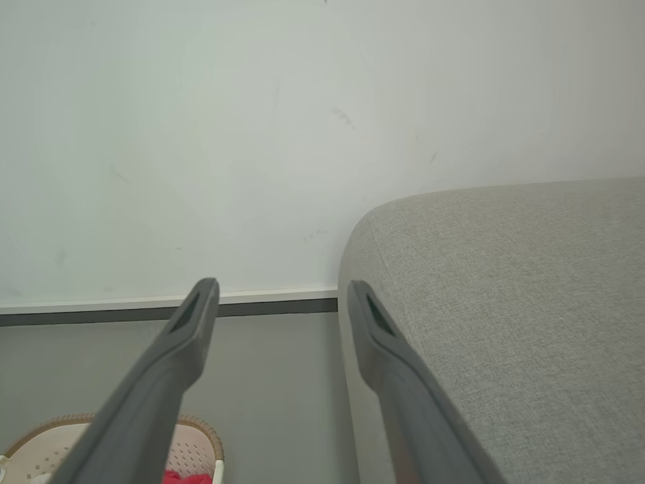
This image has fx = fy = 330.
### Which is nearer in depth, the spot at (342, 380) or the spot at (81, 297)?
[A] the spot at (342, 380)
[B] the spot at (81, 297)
[A] the spot at (342, 380)

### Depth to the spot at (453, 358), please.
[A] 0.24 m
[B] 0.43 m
[A] 0.24 m

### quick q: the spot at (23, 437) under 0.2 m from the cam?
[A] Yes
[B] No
[B] No

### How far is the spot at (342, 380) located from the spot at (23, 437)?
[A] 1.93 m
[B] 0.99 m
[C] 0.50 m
[C] 0.50 m

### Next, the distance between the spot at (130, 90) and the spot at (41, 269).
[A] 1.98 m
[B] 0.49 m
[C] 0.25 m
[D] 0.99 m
[B] 0.49 m

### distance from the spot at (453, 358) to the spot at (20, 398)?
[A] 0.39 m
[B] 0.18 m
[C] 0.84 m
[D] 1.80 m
[C] 0.84 m

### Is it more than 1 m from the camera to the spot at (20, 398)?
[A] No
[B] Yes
[A] No

